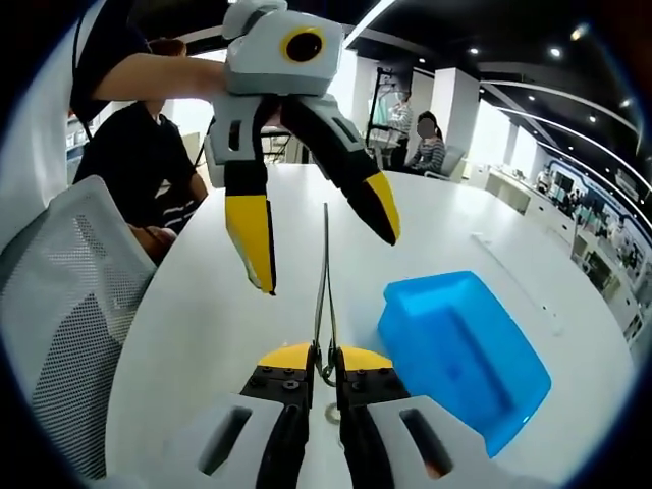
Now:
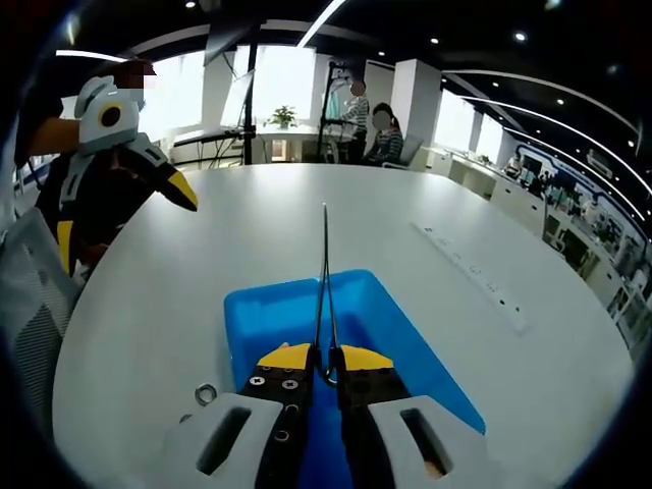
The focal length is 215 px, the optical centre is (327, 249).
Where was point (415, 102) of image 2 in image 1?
[454, 111]
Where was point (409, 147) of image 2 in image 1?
[449, 157]
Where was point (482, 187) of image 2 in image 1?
[515, 203]
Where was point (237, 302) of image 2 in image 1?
[395, 292]
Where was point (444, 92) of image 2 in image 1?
[482, 102]
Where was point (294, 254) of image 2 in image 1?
[395, 255]
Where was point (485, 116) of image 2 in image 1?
[520, 129]
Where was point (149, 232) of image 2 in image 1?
hidden
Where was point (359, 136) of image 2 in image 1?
[402, 143]
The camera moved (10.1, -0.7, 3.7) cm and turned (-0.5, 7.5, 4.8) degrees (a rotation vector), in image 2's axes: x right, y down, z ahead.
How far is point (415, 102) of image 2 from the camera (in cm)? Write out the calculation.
Same point in image 1: (454, 111)
Lens distortion: too large to triangulate
Depth by eye ≈ 310.7 cm
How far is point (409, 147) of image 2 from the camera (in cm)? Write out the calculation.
Same point in image 1: (449, 157)
Lens distortion: too large to triangulate
Depth by eye ≈ 191.2 cm
